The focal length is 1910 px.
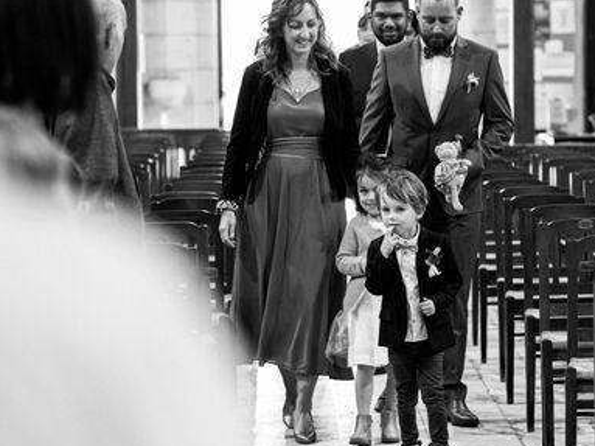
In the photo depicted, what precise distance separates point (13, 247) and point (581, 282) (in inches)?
343

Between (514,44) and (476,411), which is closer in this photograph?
(476,411)

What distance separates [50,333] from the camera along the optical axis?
3.81 ft

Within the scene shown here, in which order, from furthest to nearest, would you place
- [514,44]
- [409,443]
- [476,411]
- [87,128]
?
1. [514,44]
2. [476,411]
3. [409,443]
4. [87,128]

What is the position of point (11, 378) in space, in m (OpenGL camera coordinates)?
(-0.17, -0.09, -1.14)

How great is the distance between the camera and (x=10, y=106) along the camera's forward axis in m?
1.48

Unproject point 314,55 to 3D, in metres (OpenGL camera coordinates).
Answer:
(0.08, 0.74, -8.41)

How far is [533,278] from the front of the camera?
963cm

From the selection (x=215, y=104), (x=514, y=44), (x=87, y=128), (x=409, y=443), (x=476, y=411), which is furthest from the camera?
(x=215, y=104)

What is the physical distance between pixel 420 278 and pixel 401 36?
2.36 m

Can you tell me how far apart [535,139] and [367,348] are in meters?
13.9

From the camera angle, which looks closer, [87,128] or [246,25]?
[87,128]

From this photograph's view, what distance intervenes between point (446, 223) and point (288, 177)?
28.7 inches

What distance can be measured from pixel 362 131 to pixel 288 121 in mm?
513

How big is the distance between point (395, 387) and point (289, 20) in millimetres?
1641

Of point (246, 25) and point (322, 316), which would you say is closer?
point (322, 316)

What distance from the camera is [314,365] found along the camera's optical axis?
827 cm

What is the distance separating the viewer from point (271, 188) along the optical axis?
845 centimetres

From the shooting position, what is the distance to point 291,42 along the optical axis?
27.2ft

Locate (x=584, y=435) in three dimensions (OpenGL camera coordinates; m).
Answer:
(1.28, -0.95, -8.52)

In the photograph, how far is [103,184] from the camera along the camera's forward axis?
223 inches

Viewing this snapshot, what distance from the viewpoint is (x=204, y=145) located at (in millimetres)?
17468

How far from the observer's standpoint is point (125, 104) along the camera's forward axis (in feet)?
69.0
